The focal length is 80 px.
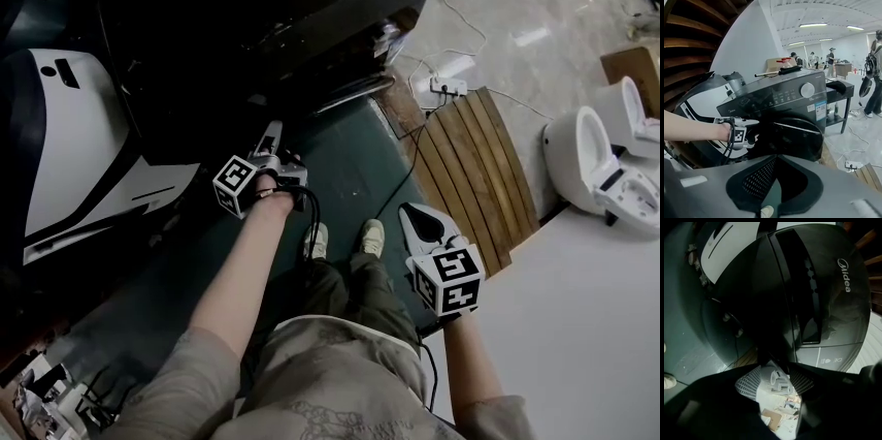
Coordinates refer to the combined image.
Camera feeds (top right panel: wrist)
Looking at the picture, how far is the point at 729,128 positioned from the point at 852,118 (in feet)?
6.450

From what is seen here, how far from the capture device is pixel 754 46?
1349 millimetres

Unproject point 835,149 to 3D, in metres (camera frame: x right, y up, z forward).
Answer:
(0.911, -0.581, 0.871)

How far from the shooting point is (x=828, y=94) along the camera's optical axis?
0.707m

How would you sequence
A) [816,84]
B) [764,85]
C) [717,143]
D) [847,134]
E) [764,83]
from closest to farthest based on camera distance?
[816,84], [764,85], [764,83], [717,143], [847,134]

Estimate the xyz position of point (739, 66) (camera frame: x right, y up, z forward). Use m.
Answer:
(-0.690, 0.887, 1.518)

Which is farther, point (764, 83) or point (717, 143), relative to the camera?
point (717, 143)

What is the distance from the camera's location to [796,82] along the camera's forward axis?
31.5 centimetres

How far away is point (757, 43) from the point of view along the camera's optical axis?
1.334 metres

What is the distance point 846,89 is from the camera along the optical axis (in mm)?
647

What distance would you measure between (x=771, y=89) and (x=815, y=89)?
0.648ft

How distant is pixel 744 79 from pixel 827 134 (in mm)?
1942

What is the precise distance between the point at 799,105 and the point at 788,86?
10.2 cm

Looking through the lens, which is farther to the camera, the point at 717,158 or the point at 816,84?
the point at 717,158

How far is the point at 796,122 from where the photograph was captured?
35.7cm

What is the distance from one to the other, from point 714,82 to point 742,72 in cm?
111.1

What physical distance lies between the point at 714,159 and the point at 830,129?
1.749 metres

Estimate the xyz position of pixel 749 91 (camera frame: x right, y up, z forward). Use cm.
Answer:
(-11.0, 8.3, 37.2)

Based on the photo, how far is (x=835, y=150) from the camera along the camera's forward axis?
862 mm

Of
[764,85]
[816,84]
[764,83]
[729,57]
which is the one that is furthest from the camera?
[729,57]

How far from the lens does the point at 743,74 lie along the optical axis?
161.0 centimetres

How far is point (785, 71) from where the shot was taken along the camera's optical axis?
0.565 metres

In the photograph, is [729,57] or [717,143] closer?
[717,143]
